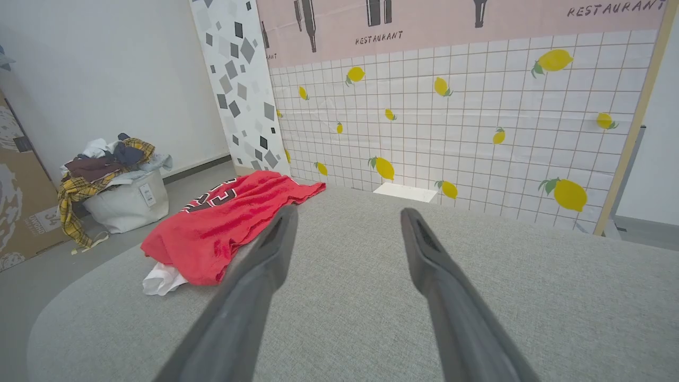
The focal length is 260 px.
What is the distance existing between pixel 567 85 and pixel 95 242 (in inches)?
75.91

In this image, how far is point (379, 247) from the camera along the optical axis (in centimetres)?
33.9

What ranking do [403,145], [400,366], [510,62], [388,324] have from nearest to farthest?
1. [400,366]
2. [388,324]
3. [510,62]
4. [403,145]

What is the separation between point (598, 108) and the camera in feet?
2.00

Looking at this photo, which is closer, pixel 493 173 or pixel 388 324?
pixel 388 324

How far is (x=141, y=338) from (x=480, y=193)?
0.91 metres

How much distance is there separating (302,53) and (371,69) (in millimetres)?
319

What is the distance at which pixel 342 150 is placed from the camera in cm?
113.3

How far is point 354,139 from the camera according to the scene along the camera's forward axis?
107.1 centimetres

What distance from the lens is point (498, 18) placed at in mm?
655

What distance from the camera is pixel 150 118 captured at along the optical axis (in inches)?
65.05

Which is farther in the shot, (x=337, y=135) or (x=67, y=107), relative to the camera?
(x=67, y=107)

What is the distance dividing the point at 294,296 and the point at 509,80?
0.77m

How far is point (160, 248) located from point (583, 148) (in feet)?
3.07

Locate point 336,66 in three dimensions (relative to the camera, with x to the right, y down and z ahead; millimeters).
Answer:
(-11, -463, 981)

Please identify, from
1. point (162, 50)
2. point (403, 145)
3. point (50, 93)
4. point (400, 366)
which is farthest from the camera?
point (162, 50)

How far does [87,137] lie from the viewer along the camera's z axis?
4.682 feet

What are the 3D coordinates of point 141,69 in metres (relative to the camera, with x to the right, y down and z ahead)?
(-1.201, -0.731, 1.551)

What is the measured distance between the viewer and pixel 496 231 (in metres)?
0.35

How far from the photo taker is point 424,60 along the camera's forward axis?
2.623ft

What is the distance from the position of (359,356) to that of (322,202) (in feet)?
0.97

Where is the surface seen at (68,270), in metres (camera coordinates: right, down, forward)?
(-1.139, 0.343, 1.048)

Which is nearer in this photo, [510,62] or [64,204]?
[510,62]
